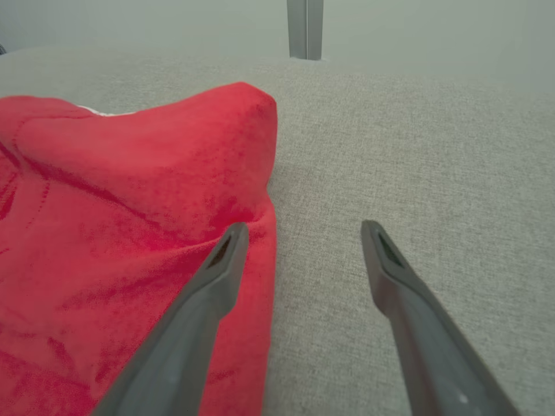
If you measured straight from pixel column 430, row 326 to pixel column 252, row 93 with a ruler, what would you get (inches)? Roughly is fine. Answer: 5
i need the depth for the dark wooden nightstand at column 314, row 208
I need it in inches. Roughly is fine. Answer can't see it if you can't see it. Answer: can't see it
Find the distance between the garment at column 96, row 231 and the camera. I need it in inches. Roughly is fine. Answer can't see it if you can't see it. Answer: 5
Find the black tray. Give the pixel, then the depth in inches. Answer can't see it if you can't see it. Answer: can't see it
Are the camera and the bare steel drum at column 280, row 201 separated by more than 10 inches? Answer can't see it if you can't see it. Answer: can't see it
